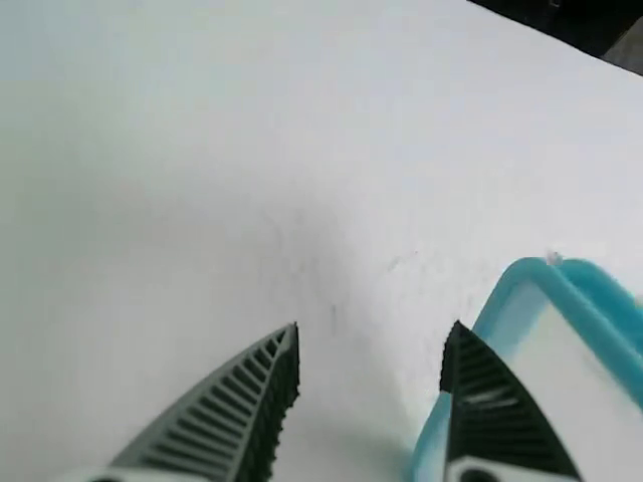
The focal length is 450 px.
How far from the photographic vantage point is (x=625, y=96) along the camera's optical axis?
0.435 meters

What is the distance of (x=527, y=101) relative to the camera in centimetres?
41.9

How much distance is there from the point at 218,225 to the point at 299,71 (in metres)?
0.159

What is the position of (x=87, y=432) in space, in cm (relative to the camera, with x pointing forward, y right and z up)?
(28.6, -14.8, -11.9)

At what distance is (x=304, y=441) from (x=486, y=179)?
255 mm

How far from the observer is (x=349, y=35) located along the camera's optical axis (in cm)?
41.8

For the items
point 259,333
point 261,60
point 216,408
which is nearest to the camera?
point 216,408

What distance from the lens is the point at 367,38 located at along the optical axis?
419 millimetres

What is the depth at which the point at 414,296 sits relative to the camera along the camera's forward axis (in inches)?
13.61

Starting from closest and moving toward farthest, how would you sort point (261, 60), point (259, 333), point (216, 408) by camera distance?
point (216, 408) < point (259, 333) < point (261, 60)

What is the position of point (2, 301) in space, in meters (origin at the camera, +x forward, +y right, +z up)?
(0.303, -0.214, -0.039)

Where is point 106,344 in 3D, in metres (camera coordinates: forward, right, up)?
(0.304, -0.144, -0.068)

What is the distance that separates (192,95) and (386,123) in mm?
164

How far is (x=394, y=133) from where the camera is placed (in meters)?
0.391

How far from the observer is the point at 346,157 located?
377 millimetres

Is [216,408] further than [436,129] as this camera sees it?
No

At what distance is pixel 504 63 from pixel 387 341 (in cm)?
28.9

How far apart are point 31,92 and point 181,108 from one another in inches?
4.53

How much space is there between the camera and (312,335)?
32.5 cm

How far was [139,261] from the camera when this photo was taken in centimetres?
32.5

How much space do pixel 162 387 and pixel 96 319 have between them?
0.064 m

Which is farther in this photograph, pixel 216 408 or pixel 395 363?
pixel 395 363
